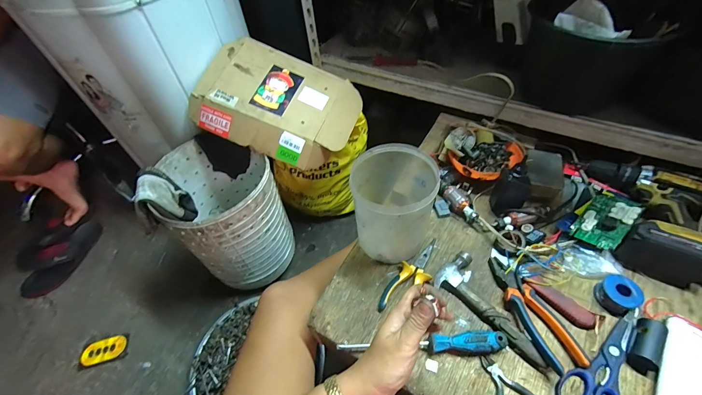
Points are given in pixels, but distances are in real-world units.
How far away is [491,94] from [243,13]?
2.210 ft

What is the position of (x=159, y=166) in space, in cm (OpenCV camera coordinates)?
(-43.5, -6.9, 71.0)

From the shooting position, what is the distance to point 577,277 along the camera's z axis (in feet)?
1.770

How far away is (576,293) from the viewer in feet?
1.728

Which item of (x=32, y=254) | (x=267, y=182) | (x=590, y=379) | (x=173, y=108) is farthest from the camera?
(x=32, y=254)

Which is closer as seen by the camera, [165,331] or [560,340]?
[560,340]

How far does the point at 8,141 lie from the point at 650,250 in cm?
123.9

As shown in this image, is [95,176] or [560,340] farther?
[95,176]

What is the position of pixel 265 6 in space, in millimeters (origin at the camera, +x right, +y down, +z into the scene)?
(-226, -506, 831)

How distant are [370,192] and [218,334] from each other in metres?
0.484

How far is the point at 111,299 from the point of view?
89.8 cm

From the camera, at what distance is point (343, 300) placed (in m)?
0.547

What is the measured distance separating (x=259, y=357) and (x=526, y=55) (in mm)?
788

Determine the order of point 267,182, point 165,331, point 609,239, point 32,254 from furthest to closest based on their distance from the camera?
point 32,254, point 165,331, point 267,182, point 609,239

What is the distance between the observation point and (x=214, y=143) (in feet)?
2.530

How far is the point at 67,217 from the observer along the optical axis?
1.047 metres

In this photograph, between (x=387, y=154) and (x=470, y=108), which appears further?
(x=470, y=108)

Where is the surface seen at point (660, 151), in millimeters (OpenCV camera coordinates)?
(610, -90, 617)

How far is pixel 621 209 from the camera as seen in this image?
1.777ft

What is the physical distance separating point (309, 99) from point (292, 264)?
1.643 feet

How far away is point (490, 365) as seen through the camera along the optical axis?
46.0 cm

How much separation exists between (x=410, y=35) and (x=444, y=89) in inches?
6.90

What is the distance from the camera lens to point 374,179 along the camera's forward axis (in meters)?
0.585
